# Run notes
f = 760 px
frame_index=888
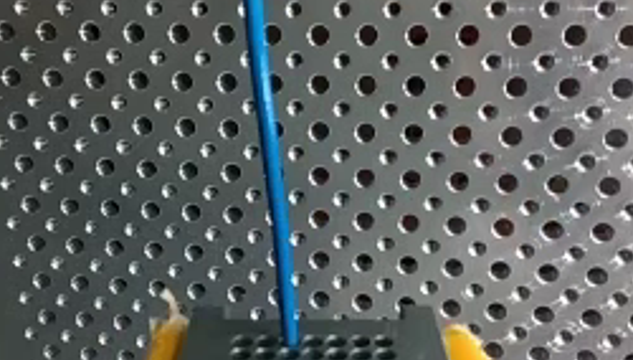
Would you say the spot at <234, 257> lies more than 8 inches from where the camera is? Yes.
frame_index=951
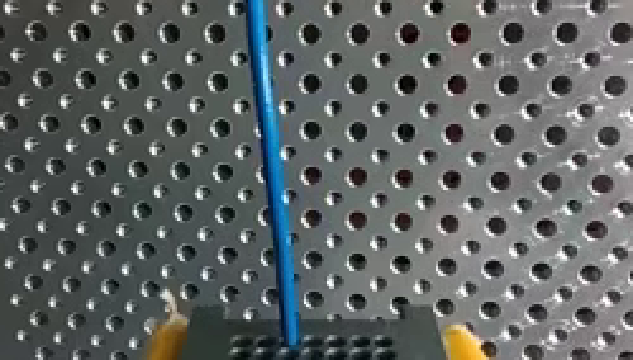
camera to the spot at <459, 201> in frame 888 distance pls 13.0 inches.
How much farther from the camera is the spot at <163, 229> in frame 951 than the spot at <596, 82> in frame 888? 2.0 inches.
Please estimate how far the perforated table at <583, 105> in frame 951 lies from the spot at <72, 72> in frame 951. 8.6 inches.
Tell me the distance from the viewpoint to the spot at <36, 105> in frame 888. 13.8 inches.
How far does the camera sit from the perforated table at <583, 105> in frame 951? 12.3 inches.
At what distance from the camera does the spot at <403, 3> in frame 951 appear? 12.2 inches.
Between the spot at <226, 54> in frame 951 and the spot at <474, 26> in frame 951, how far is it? 4.0 inches.
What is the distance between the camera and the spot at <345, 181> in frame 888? 13.2 inches.
